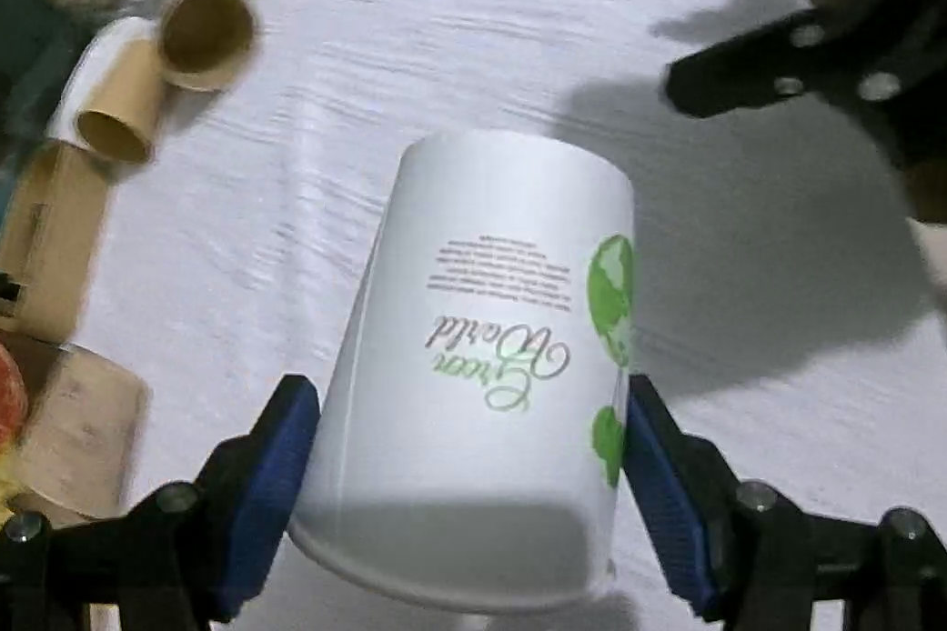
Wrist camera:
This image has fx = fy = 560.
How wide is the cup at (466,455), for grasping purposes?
It's about 0.054 metres across.

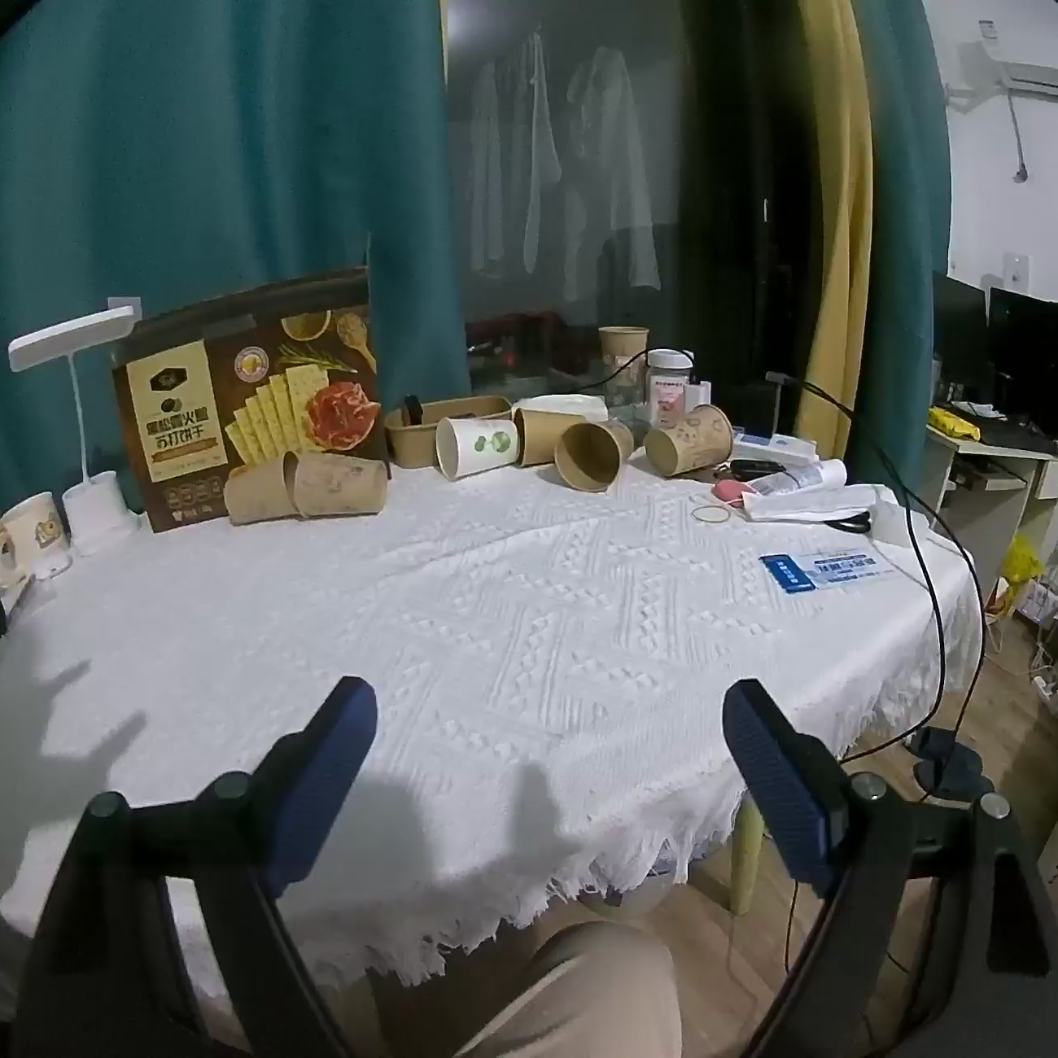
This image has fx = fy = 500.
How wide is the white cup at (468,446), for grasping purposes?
It's about 0.061 metres across.

